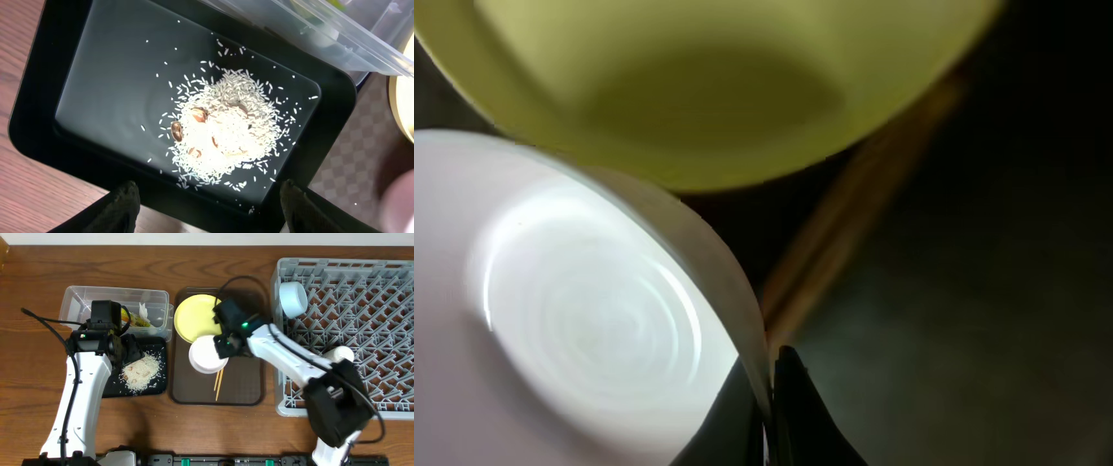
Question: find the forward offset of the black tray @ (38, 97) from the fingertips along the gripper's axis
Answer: 11.5 centimetres

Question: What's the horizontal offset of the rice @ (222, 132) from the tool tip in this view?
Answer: 1.5 centimetres to the right

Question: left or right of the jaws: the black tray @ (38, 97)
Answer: left

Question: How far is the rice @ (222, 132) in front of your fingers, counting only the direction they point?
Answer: 11.4 centimetres

